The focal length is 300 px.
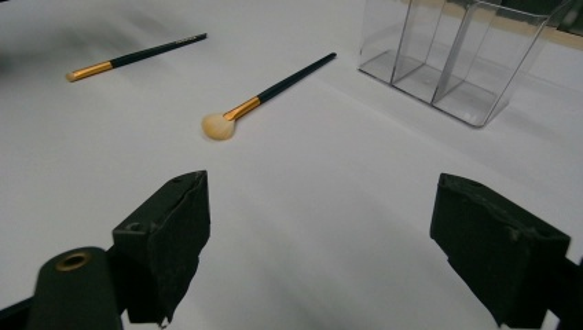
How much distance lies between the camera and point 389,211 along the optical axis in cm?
18.5

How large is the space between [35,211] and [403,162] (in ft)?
0.829

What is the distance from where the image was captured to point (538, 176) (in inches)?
7.87

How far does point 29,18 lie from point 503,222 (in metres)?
0.587

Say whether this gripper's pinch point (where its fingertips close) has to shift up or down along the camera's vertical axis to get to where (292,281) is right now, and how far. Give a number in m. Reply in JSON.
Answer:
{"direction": "down", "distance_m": 0.055}

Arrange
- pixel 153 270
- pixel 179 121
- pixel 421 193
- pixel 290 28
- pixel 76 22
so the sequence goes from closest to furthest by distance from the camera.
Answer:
pixel 153 270, pixel 421 193, pixel 179 121, pixel 290 28, pixel 76 22

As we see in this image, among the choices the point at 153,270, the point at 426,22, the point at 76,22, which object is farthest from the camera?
the point at 76,22

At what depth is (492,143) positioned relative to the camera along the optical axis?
0.728ft

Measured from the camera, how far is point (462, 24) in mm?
200

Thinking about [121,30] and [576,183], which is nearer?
[576,183]

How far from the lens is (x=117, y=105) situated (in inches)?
10.77

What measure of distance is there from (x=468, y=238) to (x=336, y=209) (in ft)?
0.367

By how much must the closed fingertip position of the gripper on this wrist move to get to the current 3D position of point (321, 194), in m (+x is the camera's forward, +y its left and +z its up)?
(0.083, -0.011, -0.013)

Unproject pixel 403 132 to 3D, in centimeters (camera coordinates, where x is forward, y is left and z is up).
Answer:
(23.2, -8.7, 2.5)

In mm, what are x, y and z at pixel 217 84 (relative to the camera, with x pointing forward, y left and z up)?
(287, 70, 77)

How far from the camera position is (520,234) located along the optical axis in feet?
0.206

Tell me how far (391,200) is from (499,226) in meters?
0.124

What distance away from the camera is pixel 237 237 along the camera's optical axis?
0.583 feet

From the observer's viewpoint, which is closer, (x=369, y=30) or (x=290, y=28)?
(x=369, y=30)

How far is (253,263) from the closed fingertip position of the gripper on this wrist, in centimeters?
7.8

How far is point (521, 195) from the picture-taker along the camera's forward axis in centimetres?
19.0

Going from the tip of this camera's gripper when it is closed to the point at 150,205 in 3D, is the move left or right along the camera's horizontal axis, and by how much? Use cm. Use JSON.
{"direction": "left", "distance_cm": 4.4}

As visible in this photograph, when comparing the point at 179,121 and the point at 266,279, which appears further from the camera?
the point at 179,121

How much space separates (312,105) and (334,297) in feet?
0.526

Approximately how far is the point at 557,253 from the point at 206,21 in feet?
1.380

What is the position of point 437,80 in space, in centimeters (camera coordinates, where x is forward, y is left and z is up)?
(23.6, -11.6, 6.7)

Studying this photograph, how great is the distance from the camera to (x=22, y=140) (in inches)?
9.67
